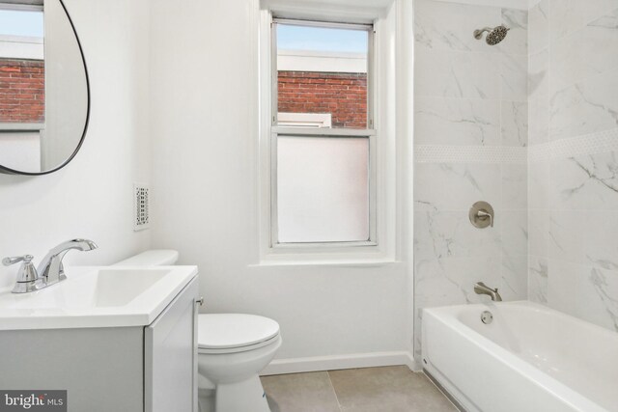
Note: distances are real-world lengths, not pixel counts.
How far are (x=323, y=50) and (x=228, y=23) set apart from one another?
62cm

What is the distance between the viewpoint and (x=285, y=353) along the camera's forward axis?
6.39ft

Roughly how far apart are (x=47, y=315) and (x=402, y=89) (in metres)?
2.01

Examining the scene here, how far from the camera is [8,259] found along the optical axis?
2.66 feet

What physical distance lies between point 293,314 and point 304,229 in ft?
1.74

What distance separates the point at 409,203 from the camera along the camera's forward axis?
6.61ft

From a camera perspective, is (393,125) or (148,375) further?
(393,125)

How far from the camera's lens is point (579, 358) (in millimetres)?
1722

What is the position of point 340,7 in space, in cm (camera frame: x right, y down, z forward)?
(20, -126, 209)

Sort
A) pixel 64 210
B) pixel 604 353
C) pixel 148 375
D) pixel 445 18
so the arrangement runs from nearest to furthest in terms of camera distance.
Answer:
1. pixel 148 375
2. pixel 64 210
3. pixel 604 353
4. pixel 445 18

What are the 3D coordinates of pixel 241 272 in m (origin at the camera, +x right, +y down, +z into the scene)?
(-0.39, 0.39, 1.91)

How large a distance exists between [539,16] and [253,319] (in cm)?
247

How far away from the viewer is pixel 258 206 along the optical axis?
6.38 ft

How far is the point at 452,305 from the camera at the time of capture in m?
2.04

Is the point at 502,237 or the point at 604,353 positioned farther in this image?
the point at 502,237

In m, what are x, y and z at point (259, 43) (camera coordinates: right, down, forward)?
(-0.30, -0.97, 1.98)

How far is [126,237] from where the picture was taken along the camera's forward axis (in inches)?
61.0

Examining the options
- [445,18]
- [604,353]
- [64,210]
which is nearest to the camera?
[64,210]

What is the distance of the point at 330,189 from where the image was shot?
2.18m

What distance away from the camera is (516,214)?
211cm

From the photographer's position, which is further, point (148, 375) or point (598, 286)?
point (598, 286)

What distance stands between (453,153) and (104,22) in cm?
192

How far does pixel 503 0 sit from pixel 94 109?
2.40 metres
